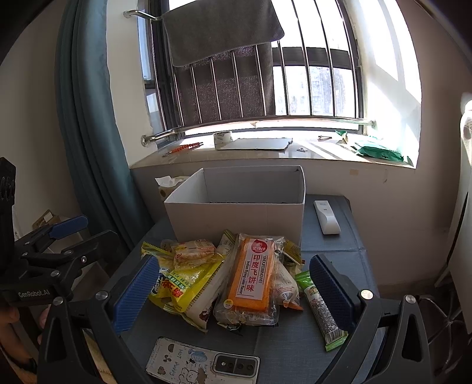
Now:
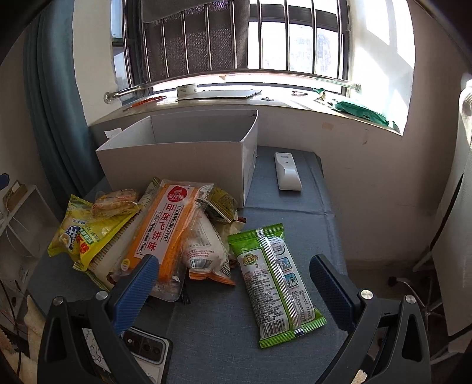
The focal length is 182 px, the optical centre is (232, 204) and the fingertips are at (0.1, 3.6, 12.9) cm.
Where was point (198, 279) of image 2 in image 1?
[285, 307]
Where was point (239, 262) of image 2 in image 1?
[306, 293]
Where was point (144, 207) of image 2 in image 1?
[226, 256]
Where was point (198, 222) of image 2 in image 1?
[278, 267]
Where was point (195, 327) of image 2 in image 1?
[276, 344]
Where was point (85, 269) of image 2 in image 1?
[183, 311]
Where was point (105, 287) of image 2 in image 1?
[194, 323]
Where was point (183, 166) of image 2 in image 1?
[254, 222]
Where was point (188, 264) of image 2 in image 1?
[281, 297]
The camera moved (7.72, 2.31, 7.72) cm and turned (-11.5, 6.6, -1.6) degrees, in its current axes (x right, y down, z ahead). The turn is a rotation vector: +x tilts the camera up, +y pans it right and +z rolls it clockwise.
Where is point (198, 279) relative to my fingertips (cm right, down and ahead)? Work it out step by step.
In image 1: (285, 307)
Lens distortion: too large to triangulate
Depth ≈ 17.0 cm
Right of the camera ≈ -3.4 cm
Down from the camera ≈ 7.5 cm
From the fingertips = (right, down, depth) - fingertips = (-3.4, 7.5, 17.0) - (0.1, 3.6, 12.9) = (-3.5, 3.9, 4.1) cm
Between the fingers? no
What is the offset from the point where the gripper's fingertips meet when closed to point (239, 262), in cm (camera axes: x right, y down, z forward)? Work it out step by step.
In image 1: (306, 293)
Lens distortion: too large to triangulate
Depth ≈ 21.7 cm
Right of the camera ≈ 0.9 cm
Down from the camera ≈ 7.2 cm
From the fingertips = (right, down, depth) - fingertips = (0.9, 7.2, 21.7) - (0.1, 3.6, 12.9) = (0.8, 3.6, 8.8) cm
Between the fingers? no
